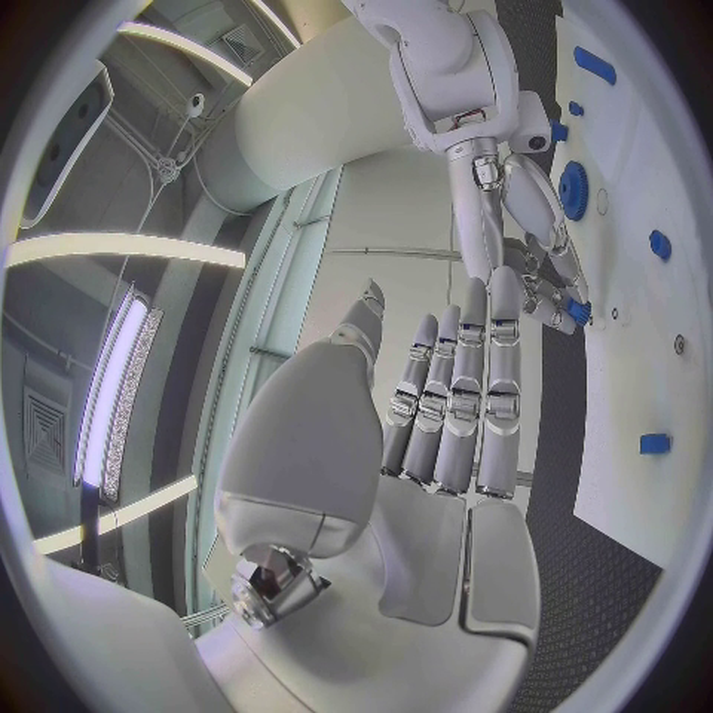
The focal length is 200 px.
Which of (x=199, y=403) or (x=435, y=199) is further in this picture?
(x=199, y=403)

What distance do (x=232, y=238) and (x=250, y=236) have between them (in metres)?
0.28

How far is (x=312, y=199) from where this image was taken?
1.95m

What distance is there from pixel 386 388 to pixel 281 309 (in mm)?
1291

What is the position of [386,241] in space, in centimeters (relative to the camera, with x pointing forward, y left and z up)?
(112.6, -16.4, 56.3)

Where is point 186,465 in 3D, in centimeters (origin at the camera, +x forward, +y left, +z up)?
(134.9, 158.9, -78.7)

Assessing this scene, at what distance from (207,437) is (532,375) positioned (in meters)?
2.37

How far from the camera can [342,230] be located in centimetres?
127.0

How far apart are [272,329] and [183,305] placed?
1058 mm

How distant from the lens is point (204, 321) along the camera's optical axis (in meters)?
1.64

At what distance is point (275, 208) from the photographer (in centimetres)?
174.2

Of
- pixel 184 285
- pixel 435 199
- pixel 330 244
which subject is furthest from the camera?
pixel 184 285

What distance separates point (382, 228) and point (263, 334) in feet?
4.45

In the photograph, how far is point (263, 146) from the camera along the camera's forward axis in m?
1.02

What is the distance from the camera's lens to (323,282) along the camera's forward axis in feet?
4.14

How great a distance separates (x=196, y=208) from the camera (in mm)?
1452

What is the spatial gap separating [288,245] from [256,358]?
1000 mm

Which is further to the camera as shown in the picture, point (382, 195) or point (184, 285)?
point (184, 285)

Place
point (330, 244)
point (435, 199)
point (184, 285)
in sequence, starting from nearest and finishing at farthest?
point (435, 199) < point (330, 244) < point (184, 285)

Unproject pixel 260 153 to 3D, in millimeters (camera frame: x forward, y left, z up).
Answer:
(1070, 714, 1188)

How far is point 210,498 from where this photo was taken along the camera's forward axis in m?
1.39

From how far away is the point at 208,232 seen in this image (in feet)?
5.44
